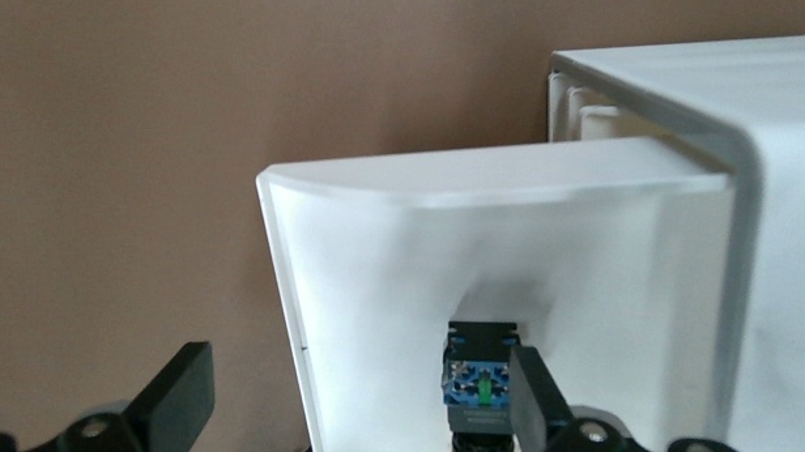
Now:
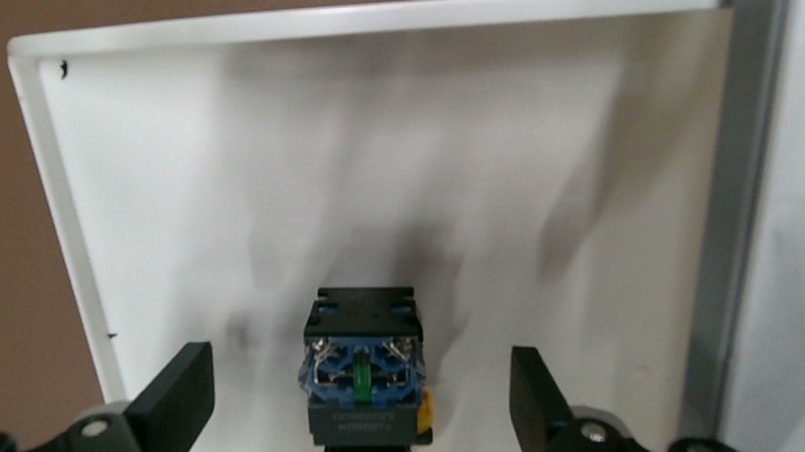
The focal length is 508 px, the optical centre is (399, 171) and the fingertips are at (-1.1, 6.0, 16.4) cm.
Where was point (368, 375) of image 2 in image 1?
[488, 386]
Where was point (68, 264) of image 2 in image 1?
[283, 302]
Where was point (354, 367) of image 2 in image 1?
[480, 381]
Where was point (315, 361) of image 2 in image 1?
[452, 375]
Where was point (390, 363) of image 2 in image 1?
[503, 379]
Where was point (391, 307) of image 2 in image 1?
[502, 339]
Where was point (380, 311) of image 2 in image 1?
[495, 342]
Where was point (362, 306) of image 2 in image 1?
[482, 338]
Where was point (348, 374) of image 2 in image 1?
[475, 385]
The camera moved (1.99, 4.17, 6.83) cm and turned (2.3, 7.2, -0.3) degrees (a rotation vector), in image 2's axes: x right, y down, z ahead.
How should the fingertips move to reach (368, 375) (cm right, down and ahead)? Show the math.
Same point in image 1: (488, 386)
Lens distortion: small
With the camera's turn undone = (488, 386) rotated by (-2.3, -7.2, 0.3) degrees = (423, 408)
Shift in x = 423 - 368 = 55 px
Pixels from centre = 423 - 399 = 24 px
Depth = (focal length * move right - pixels from centre * move ahead) / shift = (508 * 1.99 - 24 * 6.83) / 55 = (1010.92 - 163.92) / 55 = 847 / 55 = 15.4 cm
Right of the camera = (x - centre x) * depth / focal length = (368 - 399) * 15.4 / 508 = -0.9 cm
Down from the camera = (y - centre y) * depth / focal length = (375 - 171) * 15.4 / 508 = 6.2 cm
Offset = (right, down, depth) - fingertips = (-0.9, 6.2, 15.4) - (-1.1, 6.0, 16.4) = (0.2, 0.2, -1.0) cm
Between the fingers? yes
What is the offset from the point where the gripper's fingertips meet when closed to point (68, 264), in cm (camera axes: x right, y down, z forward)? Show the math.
Same point in image 1: (283, 302)
Lens distortion: small
With the camera's turn undone = (283, 302) rotated by (-2.3, -7.2, 0.3) degrees = (211, 329)
Shift in x = 211 - 68 = 143 px
Pixels from centre = 211 - 399 = -188 px
Depth = (focal length * move right - pixels from centre * move ahead) / shift = (508 * 1.99 - (-188) * 6.83) / 143 = (1010.92 - (-1284.04)) / 143 = 2294.96 / 143 = 16.0 cm
Right of the camera: about -10.6 cm
Down from the camera: about 3.0 cm
Offset = (right, down, depth) - fingertips = (-10.6, 3.0, 16.0) - (-1.1, 6.0, 16.4) = (-9.5, -3.0, -0.4) cm
Between the fingers? no
